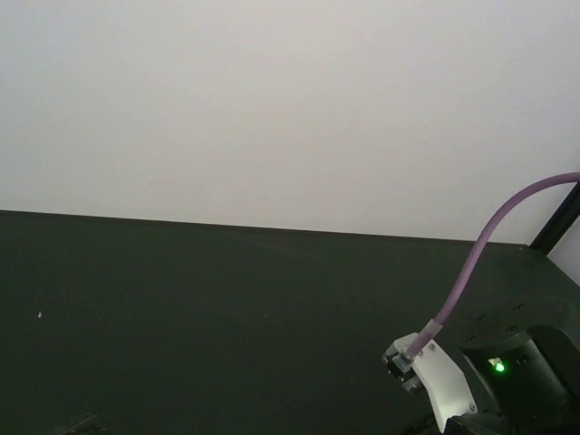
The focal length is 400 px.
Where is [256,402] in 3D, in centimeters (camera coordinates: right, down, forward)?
(-3.7, 19.9, 41.8)

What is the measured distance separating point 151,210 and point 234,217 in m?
0.139

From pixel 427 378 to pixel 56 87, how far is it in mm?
543

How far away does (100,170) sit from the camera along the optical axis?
58.2cm

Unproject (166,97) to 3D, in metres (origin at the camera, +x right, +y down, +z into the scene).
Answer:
(-0.172, -0.166, 0.539)

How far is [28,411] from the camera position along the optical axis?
0.353 m

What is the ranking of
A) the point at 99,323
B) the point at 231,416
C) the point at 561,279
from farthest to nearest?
the point at 561,279, the point at 99,323, the point at 231,416

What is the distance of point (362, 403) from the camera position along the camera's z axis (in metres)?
0.449

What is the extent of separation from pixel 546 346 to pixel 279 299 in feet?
1.179

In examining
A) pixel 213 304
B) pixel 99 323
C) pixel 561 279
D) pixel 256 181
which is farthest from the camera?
pixel 561 279

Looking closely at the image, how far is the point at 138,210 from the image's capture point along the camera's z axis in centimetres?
63.6

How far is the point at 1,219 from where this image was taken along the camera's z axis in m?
0.548

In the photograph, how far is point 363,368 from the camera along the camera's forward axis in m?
0.489

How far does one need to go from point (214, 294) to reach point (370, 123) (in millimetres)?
358

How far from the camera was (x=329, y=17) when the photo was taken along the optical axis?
0.524 metres

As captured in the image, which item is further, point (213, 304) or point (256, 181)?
point (256, 181)

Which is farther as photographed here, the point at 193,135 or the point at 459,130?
the point at 459,130

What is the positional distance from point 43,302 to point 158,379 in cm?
17.4

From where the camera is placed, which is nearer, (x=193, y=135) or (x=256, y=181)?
(x=193, y=135)

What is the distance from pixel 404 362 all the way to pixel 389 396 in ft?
0.535

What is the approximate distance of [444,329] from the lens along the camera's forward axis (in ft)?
1.918

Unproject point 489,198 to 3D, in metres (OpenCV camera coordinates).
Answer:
(0.393, -0.036, 0.792)

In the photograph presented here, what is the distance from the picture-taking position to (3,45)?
460 millimetres
